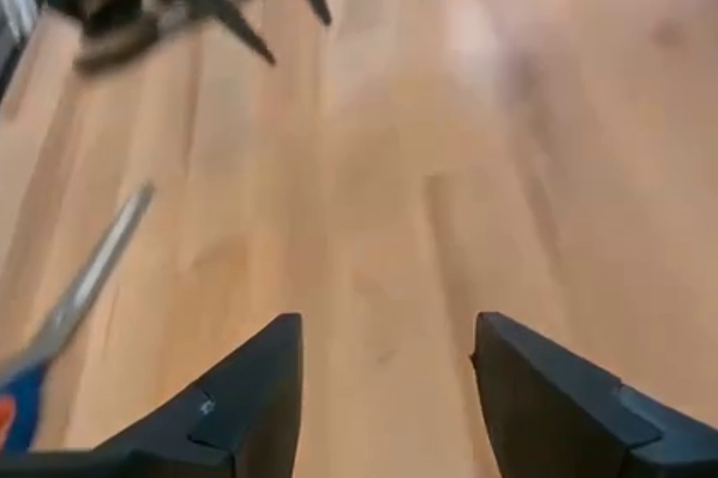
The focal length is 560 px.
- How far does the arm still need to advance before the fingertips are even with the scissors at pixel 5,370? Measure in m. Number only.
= 0.143
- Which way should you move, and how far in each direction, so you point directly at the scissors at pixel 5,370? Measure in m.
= left 0.191, then down 0.102
